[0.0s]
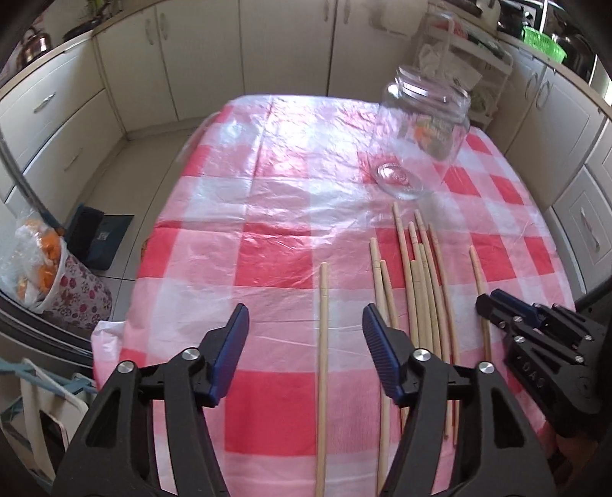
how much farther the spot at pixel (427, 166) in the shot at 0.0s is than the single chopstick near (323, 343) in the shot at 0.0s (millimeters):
40
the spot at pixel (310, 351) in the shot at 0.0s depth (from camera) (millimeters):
139
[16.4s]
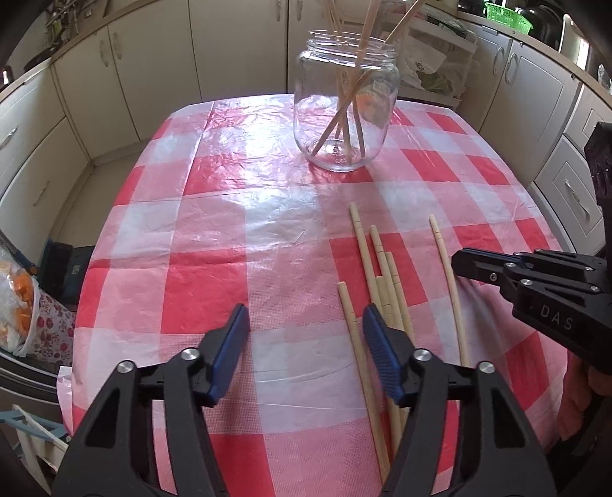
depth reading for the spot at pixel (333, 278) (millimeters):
143
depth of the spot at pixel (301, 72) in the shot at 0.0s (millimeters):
798
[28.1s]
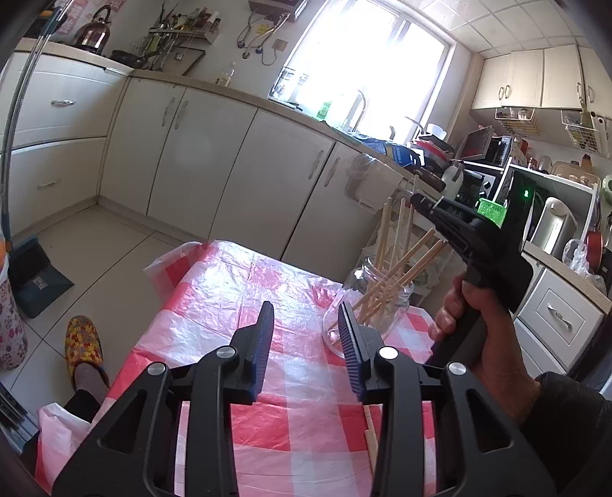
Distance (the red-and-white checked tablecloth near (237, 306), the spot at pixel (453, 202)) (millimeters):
257
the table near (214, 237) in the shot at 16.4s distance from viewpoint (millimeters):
155
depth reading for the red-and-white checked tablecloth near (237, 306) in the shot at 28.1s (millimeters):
267
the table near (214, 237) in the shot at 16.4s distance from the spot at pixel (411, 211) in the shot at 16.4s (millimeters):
154
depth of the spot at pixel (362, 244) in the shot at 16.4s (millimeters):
153
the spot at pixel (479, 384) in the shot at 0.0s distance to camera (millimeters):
52
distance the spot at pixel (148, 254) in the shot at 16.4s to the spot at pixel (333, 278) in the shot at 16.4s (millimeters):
131
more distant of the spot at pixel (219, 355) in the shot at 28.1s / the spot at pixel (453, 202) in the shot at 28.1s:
spot at pixel (453, 202) in the shot at 28.1s
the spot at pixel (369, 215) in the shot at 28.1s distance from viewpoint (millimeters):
1053
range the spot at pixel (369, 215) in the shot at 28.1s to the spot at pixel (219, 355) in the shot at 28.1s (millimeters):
1051
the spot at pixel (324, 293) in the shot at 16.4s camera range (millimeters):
137
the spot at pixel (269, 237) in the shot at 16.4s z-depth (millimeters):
158
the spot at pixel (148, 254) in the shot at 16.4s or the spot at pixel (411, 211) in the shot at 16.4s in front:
spot at pixel (148, 254) in the shot at 16.4s
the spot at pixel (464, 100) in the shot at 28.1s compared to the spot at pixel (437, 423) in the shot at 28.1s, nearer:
spot at pixel (437, 423) in the shot at 28.1s
